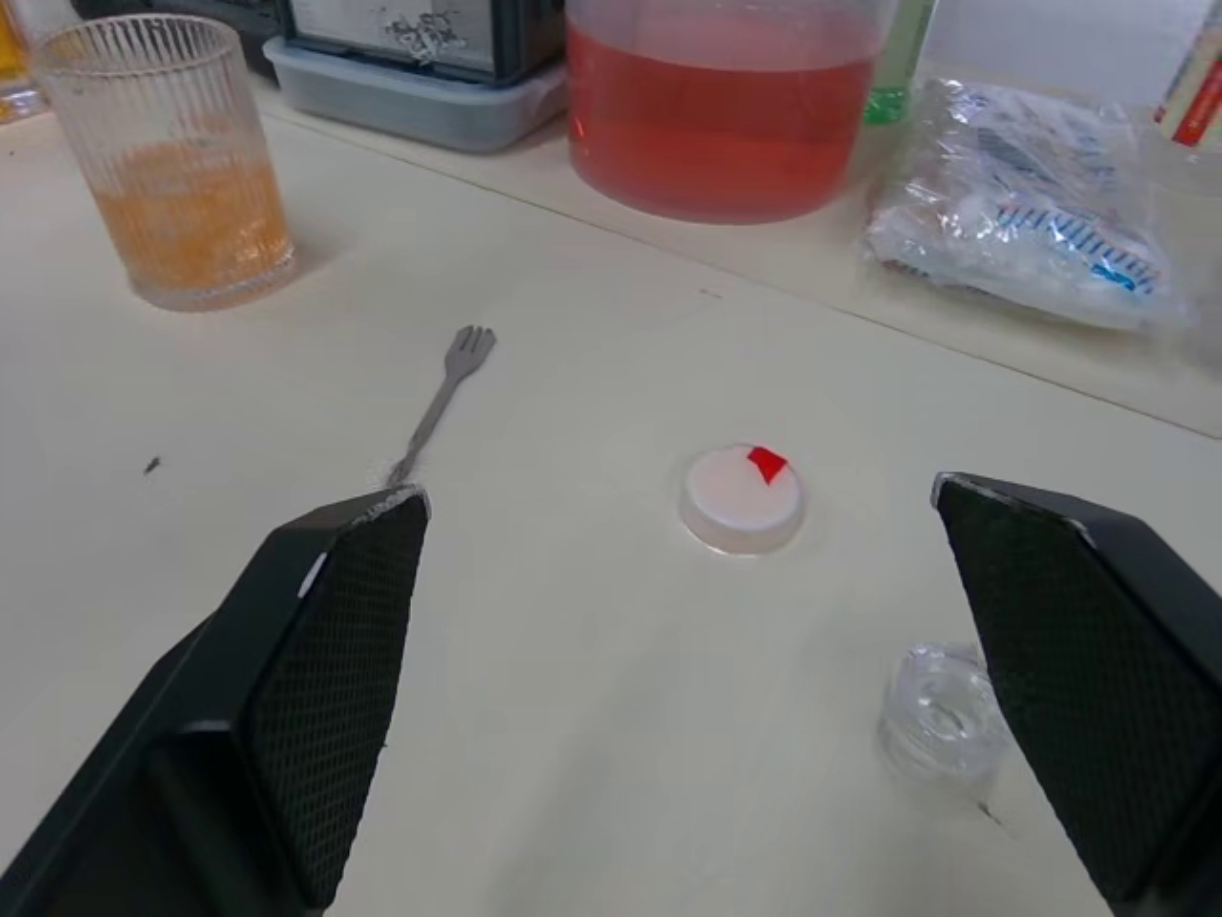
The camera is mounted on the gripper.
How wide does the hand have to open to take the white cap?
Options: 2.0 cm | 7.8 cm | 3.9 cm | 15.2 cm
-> 3.9 cm
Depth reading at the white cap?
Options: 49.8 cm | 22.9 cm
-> 22.9 cm
